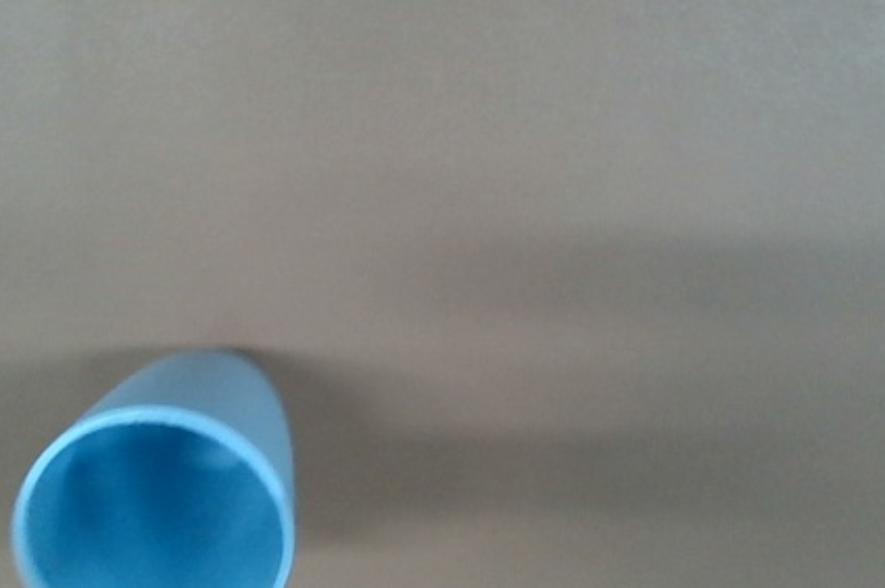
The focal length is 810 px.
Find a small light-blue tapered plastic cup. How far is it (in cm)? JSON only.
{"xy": [153, 526], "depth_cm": 29.5}
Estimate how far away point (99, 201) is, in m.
0.300
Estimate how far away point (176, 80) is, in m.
0.289
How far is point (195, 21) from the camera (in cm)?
28.4
